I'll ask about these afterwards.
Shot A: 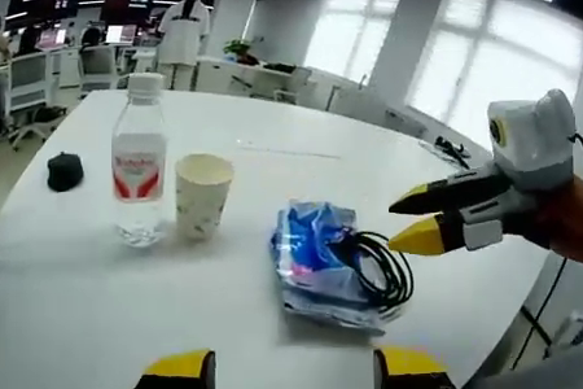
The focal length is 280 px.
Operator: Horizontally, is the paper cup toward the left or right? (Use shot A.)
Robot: Left
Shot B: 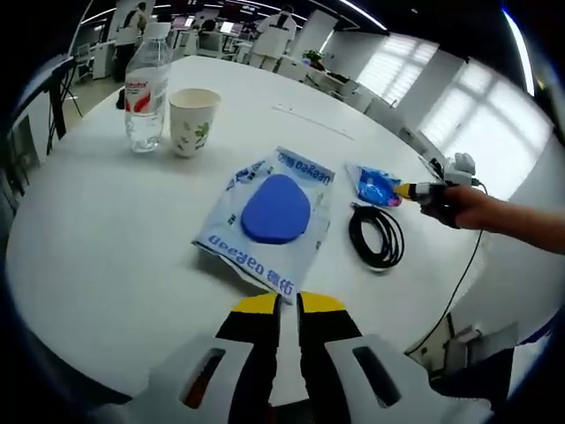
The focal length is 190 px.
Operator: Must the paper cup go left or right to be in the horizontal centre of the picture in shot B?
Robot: Right
